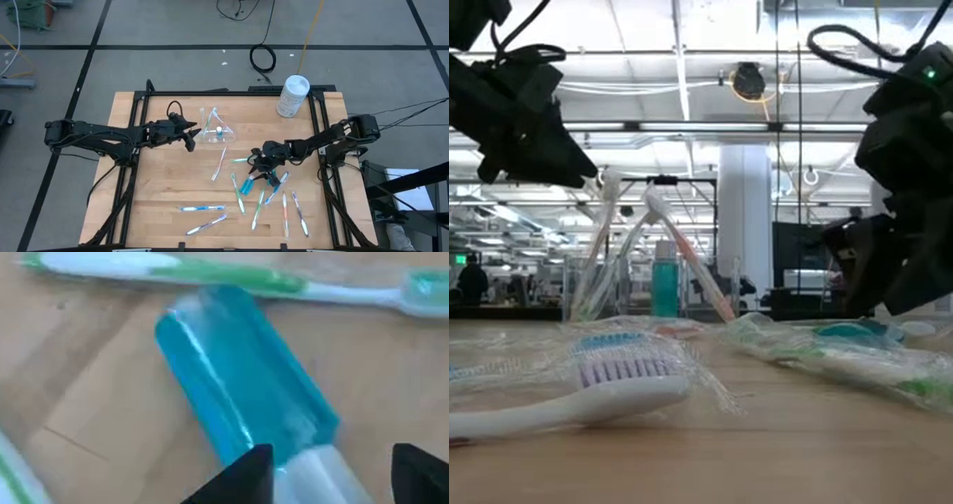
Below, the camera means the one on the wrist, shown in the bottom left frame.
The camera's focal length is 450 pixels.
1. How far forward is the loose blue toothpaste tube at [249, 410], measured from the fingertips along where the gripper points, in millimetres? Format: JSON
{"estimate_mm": 22}
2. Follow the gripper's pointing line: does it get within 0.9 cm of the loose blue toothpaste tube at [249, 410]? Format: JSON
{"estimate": false}
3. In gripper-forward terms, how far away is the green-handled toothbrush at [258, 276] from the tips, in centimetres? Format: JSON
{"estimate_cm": 7.9}
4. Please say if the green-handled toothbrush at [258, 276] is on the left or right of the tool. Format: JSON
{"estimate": "left"}
